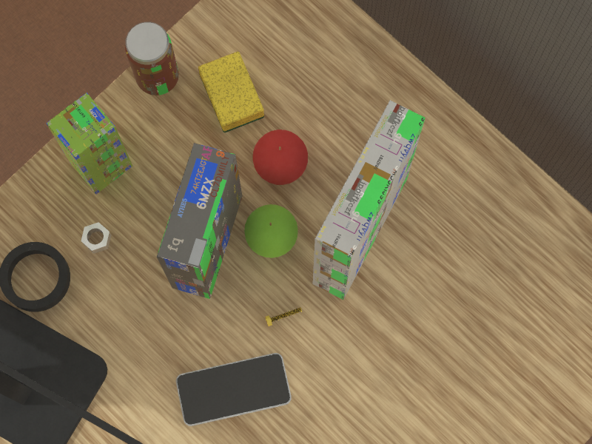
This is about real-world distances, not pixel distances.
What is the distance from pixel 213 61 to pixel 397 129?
41.3cm

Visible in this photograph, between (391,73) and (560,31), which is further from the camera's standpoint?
(391,73)

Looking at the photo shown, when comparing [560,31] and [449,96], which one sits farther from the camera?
[449,96]

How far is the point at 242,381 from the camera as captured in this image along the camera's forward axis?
180.9 centimetres

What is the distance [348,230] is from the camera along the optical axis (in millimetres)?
1578

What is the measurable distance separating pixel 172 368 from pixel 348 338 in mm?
264

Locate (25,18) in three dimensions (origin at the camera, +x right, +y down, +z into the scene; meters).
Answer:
(-0.596, -0.448, 2.734)

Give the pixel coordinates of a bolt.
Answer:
[281, 316]

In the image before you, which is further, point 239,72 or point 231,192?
point 239,72

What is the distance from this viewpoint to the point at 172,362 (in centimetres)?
182.5

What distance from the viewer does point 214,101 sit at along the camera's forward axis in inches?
74.42

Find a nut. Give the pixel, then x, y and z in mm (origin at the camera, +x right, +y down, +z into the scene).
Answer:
(89, 231), at (-309, 15, 1860)

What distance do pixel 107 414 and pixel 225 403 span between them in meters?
0.172

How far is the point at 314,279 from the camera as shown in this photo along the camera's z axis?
1813mm

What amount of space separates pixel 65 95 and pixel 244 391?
111.0 centimetres

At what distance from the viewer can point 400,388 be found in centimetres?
181.4

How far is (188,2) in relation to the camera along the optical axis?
274.3 centimetres

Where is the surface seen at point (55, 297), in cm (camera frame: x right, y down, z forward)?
(-35.5, 11.1, 182.6)

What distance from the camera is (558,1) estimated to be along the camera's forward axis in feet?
5.494
